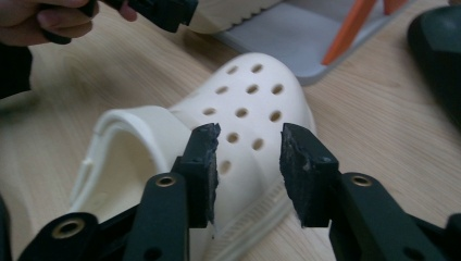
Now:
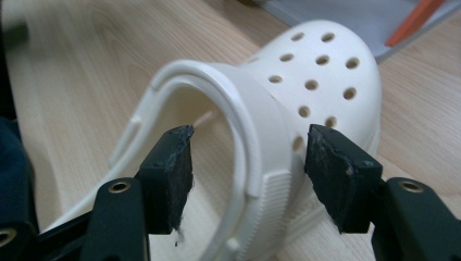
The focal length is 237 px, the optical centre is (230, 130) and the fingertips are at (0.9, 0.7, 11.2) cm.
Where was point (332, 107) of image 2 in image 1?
[259, 130]
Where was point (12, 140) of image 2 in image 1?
out of view
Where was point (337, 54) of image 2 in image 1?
[265, 83]
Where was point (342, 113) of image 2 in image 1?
[268, 134]
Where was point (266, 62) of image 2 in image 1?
[204, 96]
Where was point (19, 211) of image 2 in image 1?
out of view
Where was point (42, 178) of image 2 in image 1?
[18, 222]
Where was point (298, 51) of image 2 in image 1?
[232, 83]
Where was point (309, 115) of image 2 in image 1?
[237, 140]
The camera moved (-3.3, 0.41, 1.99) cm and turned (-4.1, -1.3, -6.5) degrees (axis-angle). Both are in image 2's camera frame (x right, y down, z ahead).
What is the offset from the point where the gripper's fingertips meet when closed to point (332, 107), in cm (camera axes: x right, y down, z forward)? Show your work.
In image 1: (259, 130)
Lens distortion: small
Without the rotation = (259, 130) rotated by (4.1, 1.3, 6.5) degrees = (265, 117)
Shift in x = 265 - 332 = -67 px
Pixels from centre = 265 - 230 = 35 px
Depth = (focal length · move right - pixels from centre · move ahead) / shift = (237 · (-3.3) - 35 · 1.99) / (-67) = (-782.1 - 69.65) / (-67) = -851.75 / (-67) = 12.7 cm
Right of the camera = (x - centre x) · depth / focal length = (332 - 230) · 12.7 / 237 = 5.5 cm
Down from the camera = (y - centre y) · depth / focal length = (107 - 130) · 12.7 / 237 = -1.2 cm
From the fingertips = (right, down, depth) - fingertips = (5.5, -1.2, 12.7) - (0.9, 0.7, 11.2) = (4.6, -1.9, 1.5) cm
Between the fingers? no
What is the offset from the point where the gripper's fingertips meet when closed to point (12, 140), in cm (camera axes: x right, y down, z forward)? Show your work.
In image 1: out of view, so can't triangulate
Depth ≈ 22.4 cm
Right of the camera ≈ -20.8 cm
Down from the camera ≈ 1.0 cm
From the fingertips = (right, down, depth) - fingertips = (-20.8, 1.0, 22.4) - (0.9, 0.7, 11.2) = (-21.7, 0.3, 11.2) cm
Between the fingers? no
